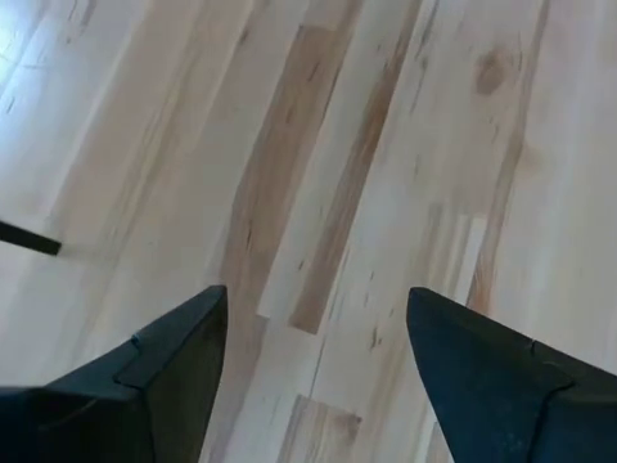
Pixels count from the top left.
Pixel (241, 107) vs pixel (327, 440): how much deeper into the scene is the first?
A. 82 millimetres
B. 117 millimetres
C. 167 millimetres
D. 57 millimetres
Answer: D
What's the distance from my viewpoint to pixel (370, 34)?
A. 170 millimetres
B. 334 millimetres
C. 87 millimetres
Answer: B
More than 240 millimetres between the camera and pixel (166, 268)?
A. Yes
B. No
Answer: A
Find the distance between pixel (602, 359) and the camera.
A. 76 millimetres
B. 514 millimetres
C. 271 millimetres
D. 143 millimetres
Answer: C
